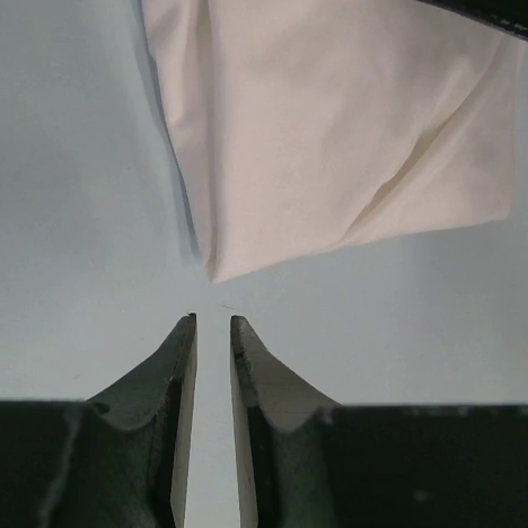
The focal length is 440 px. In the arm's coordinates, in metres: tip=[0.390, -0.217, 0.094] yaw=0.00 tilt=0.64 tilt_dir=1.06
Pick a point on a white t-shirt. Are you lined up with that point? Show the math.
White t-shirt: pixel (337, 135)
Going straight down, the gripper lands at: (158, 259)
Offset right in the image ≈ 0.078 m
Offset up in the image ≈ 0.059 m
Image right, in the arm's axes = (cos(yaw), sin(yaw)) = (cos(0.00), sin(0.00)) = (1.000, 0.000)
Image up, in the arm's axes = (-sin(yaw), cos(yaw)) = (0.000, 1.000)
Move = offset right * image right + offset up * image up = 0.078 * (1.000, 0.000) + 0.059 * (0.000, 1.000) = (0.078, 0.059) m
New position = tip + move = (0.390, -0.217) + (0.078, 0.059) = (0.468, -0.158) m
Length of the move = sqrt(0.078^2 + 0.059^2) = 0.098 m
Lined up (within 0.02 m)? 0.098 >= 0.02, so no
